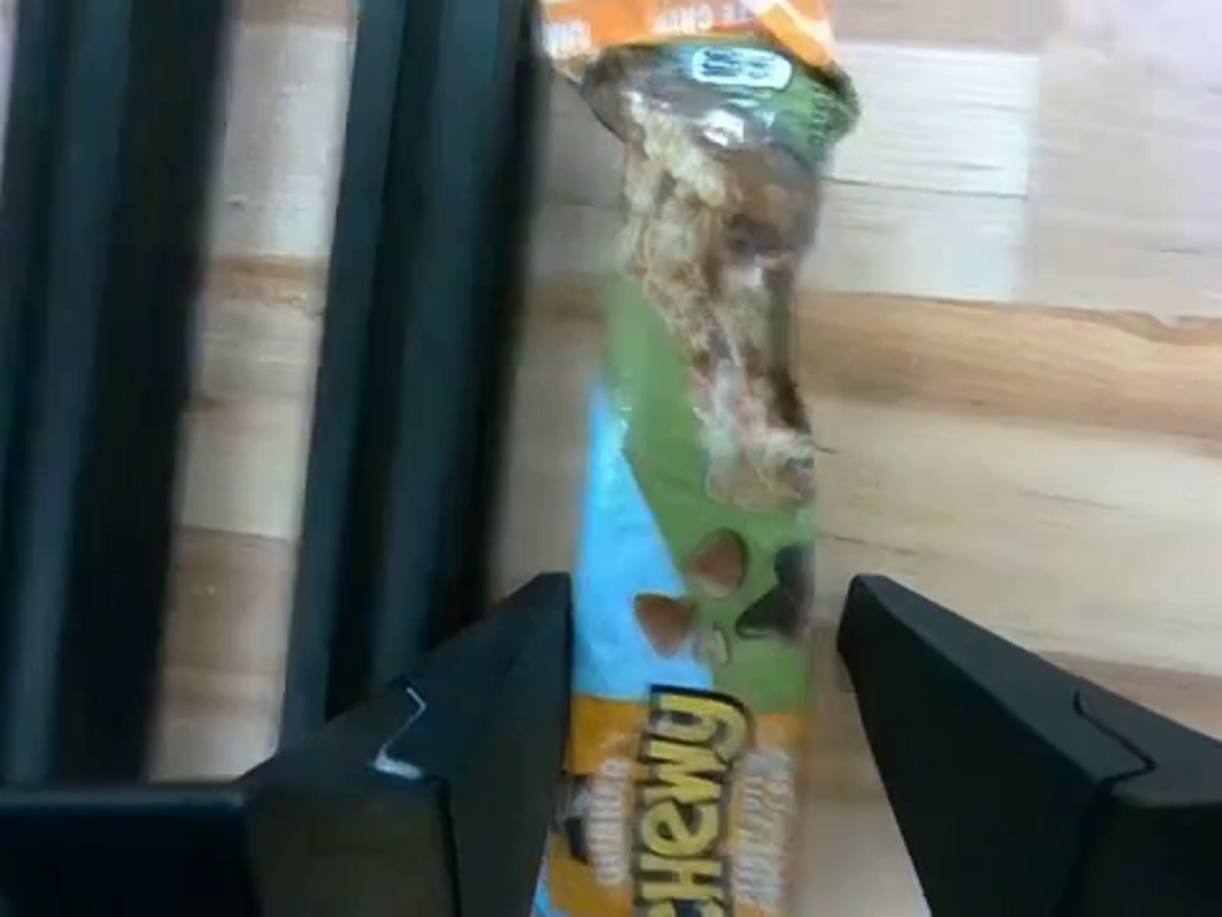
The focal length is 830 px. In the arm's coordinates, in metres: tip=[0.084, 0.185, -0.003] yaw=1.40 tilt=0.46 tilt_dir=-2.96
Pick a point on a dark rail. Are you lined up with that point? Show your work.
Dark rail: pixel (416, 332)
Where the gripper would land: (714, 609)
Offset right in the picture ≈ -0.038 m
Offset up in the picture ≈ 0.037 m
Picture right, in the arm's axes = (cos(yaw), sin(yaw)) = (cos(1.40), sin(1.40)) = (0.170, 0.985)
Picture up, in the arm's axes = (-sin(yaw), cos(yaw)) = (-0.985, 0.170)
Move = offset right × picture right + offset up × picture up = -0.038 × (0.170, 0.985) + 0.037 × (-0.985, 0.170) = (-0.043, -0.031) m
Target = tip + move = (0.084, 0.185) + (-0.043, -0.031) = (0.041, 0.154) m
Distance to move = √((-0.043)² + (-0.031)²) = 0.053 m
Lined up (within 0.02 m)? 0.053 ≥ 0.02, so no
